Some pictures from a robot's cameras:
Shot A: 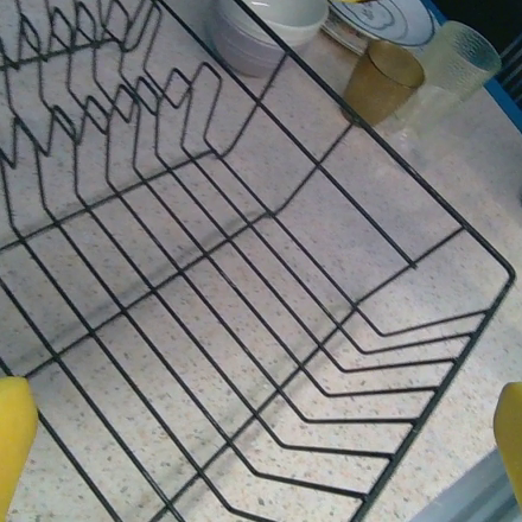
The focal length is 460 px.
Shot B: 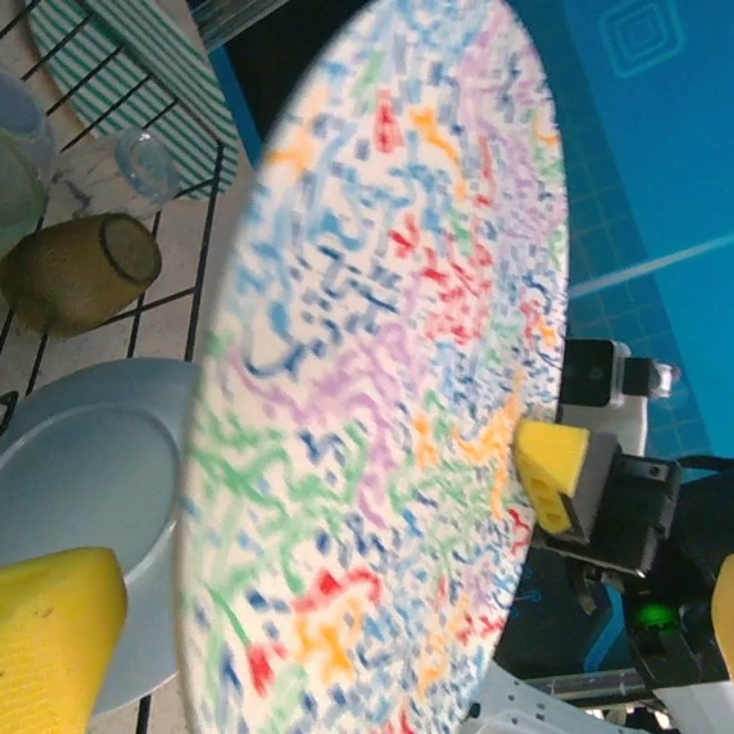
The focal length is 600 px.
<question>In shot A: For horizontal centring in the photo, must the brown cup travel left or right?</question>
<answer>left</answer>
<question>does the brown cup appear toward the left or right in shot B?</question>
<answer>left</answer>
